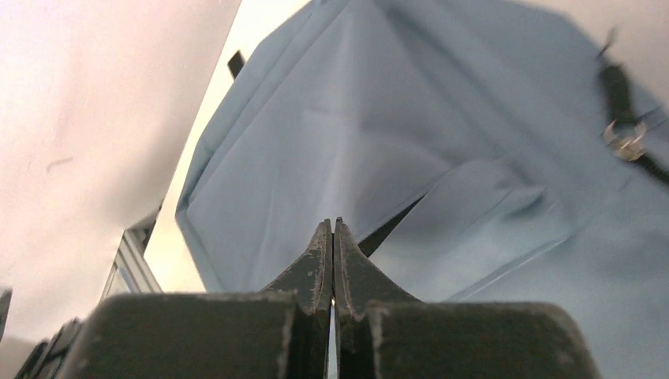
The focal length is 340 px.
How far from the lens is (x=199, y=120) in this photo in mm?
467

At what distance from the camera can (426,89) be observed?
208 mm

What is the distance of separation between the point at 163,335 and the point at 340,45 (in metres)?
0.225

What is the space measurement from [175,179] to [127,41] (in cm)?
18.9

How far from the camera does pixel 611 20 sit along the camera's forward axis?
8.11 inches

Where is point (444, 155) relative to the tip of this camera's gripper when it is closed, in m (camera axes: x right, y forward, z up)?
(0.062, 0.044, 0.036)

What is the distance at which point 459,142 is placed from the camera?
194 millimetres

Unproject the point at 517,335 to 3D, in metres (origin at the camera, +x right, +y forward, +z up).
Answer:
(0.017, 0.031, -0.014)

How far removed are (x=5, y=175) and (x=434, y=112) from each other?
0.521m

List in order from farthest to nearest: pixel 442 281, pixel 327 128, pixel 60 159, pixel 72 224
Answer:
1. pixel 72 224
2. pixel 60 159
3. pixel 327 128
4. pixel 442 281

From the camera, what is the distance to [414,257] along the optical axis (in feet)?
0.640

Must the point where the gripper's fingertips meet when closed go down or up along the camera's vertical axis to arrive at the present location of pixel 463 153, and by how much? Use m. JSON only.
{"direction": "up", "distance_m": 0.037}

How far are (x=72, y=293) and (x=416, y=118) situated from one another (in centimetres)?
68.2

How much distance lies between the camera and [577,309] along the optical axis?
164 millimetres

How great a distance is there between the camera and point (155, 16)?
1.376ft

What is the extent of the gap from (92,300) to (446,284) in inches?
27.51

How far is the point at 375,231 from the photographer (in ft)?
0.656

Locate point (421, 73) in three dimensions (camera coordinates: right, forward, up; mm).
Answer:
(52, 211, 72)

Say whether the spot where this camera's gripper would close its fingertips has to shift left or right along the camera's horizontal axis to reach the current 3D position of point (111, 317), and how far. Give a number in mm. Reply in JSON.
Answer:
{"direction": "left", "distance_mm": 20}

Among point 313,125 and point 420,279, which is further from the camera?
point 313,125

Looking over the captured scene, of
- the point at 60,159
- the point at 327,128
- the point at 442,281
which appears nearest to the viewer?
the point at 442,281

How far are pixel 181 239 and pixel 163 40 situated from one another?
26.9cm

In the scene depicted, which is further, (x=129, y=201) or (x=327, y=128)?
(x=129, y=201)

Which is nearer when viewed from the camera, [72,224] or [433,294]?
[433,294]

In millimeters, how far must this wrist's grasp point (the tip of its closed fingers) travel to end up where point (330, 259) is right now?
49

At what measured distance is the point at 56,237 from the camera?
1.674ft

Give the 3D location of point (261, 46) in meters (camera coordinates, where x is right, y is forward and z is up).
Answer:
(-0.063, 0.282, 0.119)
